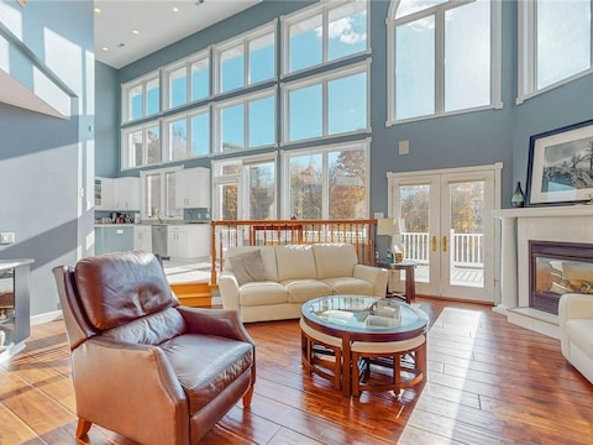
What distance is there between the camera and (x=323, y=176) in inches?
247

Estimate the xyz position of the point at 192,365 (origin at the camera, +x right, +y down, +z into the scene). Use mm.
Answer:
(-578, 787, 1728)

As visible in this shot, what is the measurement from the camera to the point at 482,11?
192 inches

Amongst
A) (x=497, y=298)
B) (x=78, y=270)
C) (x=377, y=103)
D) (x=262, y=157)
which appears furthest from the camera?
(x=262, y=157)

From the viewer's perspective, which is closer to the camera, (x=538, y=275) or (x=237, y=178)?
(x=538, y=275)

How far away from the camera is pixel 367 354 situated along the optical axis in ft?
7.45

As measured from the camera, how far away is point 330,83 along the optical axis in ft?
20.4

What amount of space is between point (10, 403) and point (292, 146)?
219 inches

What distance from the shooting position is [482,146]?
4.81 m

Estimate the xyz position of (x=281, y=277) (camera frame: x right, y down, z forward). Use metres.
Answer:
(-0.22, 0.74, 4.27)

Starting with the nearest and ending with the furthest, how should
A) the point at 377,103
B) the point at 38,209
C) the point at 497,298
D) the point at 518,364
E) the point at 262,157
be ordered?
the point at 518,364, the point at 38,209, the point at 497,298, the point at 377,103, the point at 262,157

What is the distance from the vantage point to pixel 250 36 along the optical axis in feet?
23.2

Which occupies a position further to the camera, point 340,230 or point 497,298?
point 340,230

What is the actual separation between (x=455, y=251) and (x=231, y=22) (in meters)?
6.83

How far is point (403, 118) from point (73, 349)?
5.38 meters

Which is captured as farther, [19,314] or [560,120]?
[560,120]

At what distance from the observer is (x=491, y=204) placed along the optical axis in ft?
15.7

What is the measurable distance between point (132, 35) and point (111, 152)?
3407 millimetres

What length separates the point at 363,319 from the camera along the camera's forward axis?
2.57 meters

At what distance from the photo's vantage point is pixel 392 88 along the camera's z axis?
546 cm

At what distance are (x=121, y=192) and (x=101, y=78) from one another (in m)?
3.40

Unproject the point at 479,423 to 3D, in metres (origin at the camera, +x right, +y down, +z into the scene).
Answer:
(1.12, 1.23, 1.99)

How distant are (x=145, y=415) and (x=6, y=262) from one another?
8.48 ft
